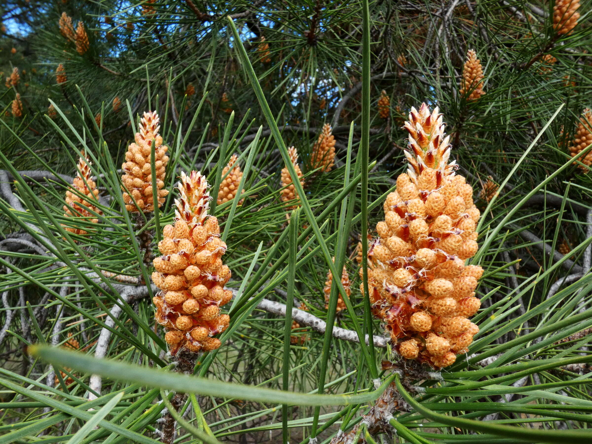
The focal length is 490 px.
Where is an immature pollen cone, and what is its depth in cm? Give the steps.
Location: (426, 251)
Edges: (426, 105), (426, 361)
Span in the image = 361 - 105 = 256 px
Real span ≈ 8.3 cm
Depth = focal length * real span / span in the image = 490 * 8.3 / 256 = 15.9 cm
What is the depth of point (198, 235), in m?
0.18
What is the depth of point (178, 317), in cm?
17.9
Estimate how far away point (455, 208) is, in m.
0.16
